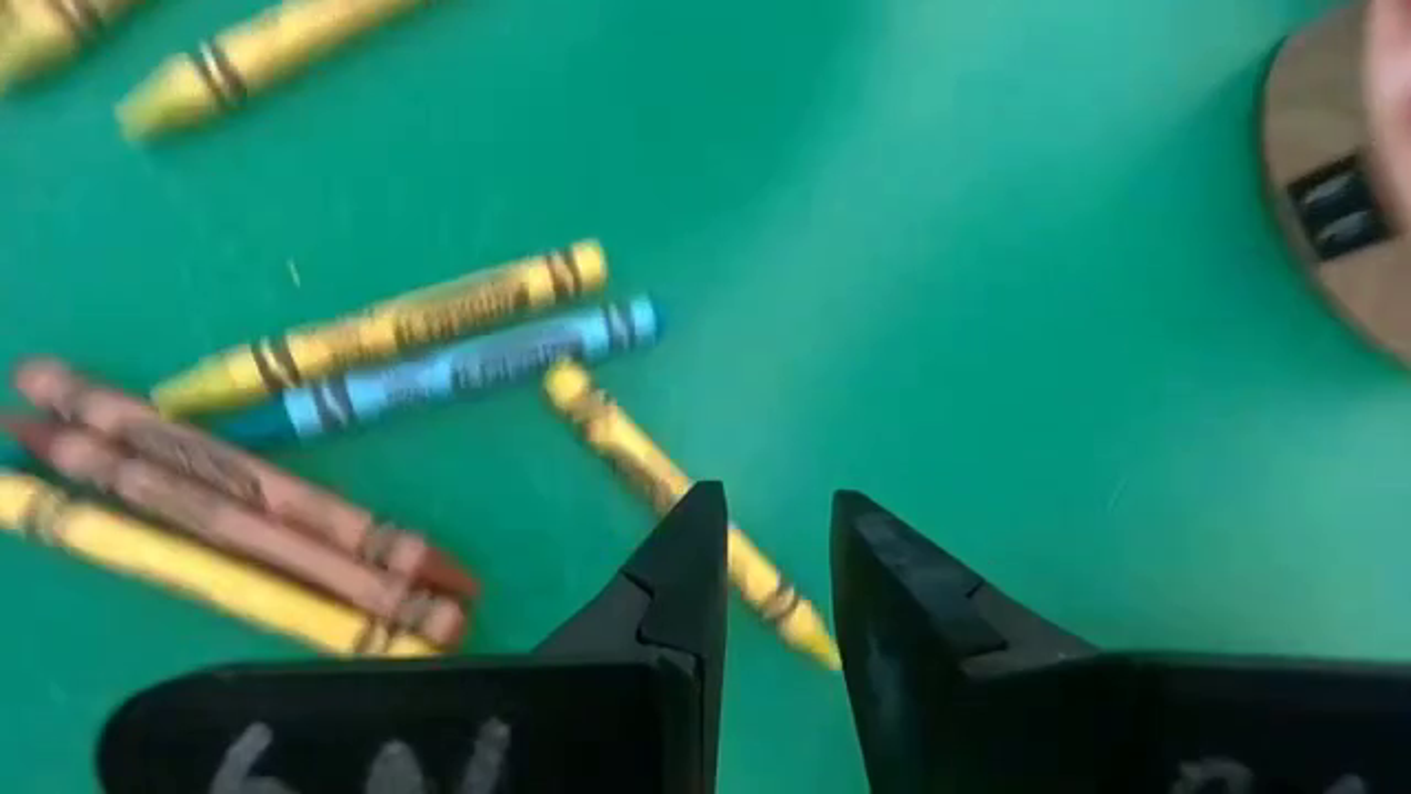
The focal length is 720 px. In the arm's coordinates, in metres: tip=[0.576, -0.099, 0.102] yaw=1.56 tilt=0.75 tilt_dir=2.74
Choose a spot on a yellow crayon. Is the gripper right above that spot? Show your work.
Yellow crayon: at (642, 466)
Going straight down, the gripper lands at: (652, 566)
Gap right in the picture ≈ -0.005 m
Gap up in the picture ≈ 0.024 m
Picture right, in the arm's axes = (cos(yaw), sin(yaw)) = (cos(1.56), sin(1.56)) = (0.011, 1.000)
Picture up, in the arm's axes = (-sin(yaw), cos(yaw)) = (-1.000, 0.011)
Move = gap right × picture right + gap up × picture up = -0.005 × (0.011, 1.000) + 0.024 × (-1.000, 0.011) = (-0.024, -0.005) m
New position = tip + move = (0.576, -0.099) + (-0.024, -0.005) = (0.552, -0.104) m
Length of the move = √((-0.024)² + (-0.005)²) = 0.025 m
Lined up (within 0.02 m)? 0.025 ≥ 0.02, so no
